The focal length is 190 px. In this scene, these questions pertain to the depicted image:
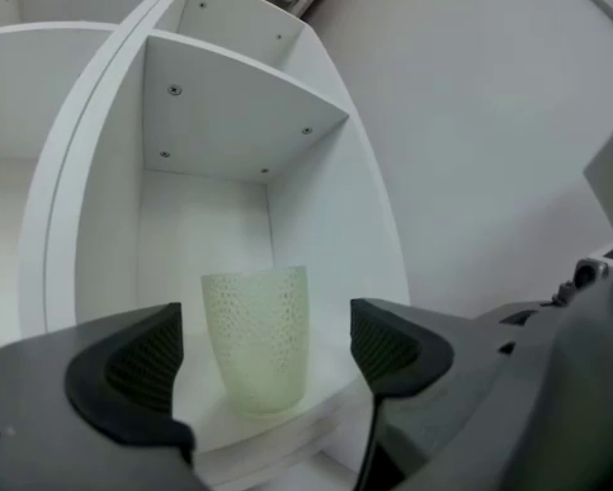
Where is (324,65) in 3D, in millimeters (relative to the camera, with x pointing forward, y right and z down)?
(247, 45, -305)

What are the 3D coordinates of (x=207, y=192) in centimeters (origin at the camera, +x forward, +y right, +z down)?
(31.0, -18.0, -9.5)

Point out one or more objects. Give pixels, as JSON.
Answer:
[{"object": "white shelf board", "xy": [315, 399]}]

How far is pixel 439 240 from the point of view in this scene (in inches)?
17.67

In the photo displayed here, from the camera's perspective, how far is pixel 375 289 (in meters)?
0.233

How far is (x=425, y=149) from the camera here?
44.1 centimetres

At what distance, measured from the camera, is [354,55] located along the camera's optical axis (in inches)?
20.62

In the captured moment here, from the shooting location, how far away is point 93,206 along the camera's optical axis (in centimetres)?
6.5

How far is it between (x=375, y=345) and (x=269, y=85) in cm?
23.7

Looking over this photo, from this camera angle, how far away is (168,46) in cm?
7.9

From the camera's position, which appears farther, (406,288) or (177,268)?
(177,268)

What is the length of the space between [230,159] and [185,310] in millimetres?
261

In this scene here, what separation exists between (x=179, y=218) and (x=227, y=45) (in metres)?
0.402

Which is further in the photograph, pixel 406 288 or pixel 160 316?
pixel 406 288

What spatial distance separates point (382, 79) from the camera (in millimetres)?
477

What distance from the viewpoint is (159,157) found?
21.8 cm

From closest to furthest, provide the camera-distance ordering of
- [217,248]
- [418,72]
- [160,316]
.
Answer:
1. [160,316]
2. [217,248]
3. [418,72]

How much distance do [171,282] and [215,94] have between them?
10.87 inches
